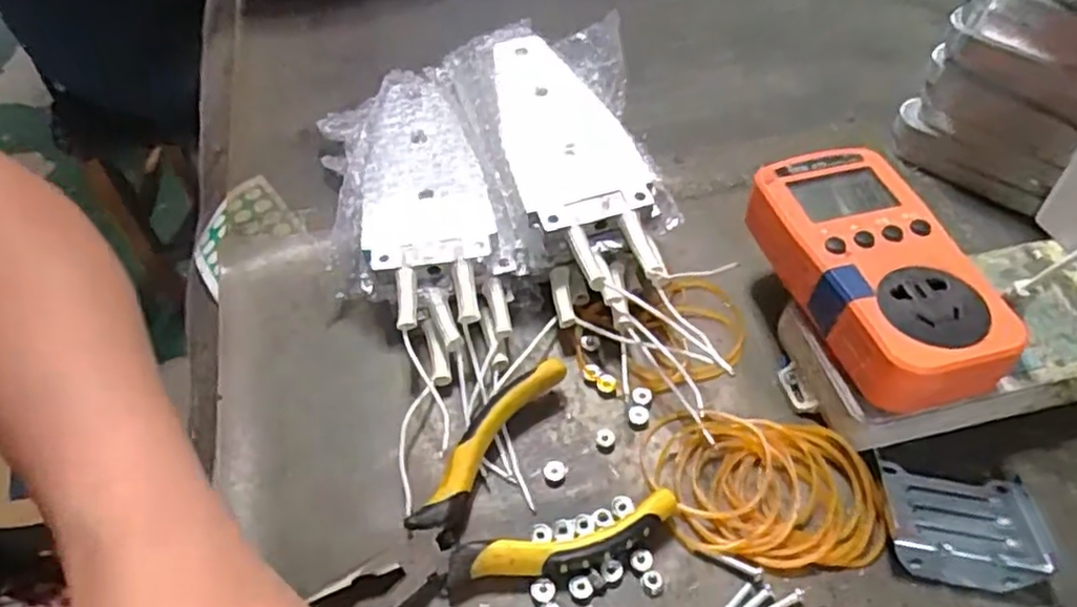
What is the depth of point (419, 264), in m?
0.35
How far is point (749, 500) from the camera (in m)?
0.30
